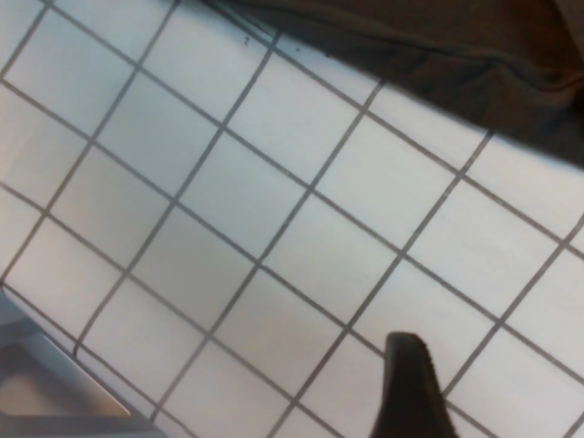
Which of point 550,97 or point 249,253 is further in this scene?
point 249,253

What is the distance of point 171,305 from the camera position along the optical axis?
254mm

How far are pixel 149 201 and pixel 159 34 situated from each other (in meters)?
0.075

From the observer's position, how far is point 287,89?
242 millimetres

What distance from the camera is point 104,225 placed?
0.261 metres

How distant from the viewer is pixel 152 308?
0.256 meters

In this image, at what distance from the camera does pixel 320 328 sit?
239 mm

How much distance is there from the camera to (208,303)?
250 mm

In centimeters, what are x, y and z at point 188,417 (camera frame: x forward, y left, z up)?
(25.2, 4.7, -9.0)

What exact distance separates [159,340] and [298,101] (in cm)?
12.5

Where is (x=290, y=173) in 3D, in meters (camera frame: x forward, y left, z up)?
(0.242, 0.001, 0.020)

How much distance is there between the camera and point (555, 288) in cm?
21.8

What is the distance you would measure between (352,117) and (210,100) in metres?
0.064

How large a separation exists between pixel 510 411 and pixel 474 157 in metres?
0.105

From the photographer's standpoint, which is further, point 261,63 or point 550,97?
point 261,63

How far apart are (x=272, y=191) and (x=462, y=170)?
8.1 centimetres

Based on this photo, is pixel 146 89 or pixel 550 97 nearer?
pixel 550 97

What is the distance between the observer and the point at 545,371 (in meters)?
0.219

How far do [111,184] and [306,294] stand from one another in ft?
0.341

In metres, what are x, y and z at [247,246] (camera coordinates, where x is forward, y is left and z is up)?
(0.246, 0.020, -0.012)

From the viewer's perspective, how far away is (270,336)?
0.244 meters
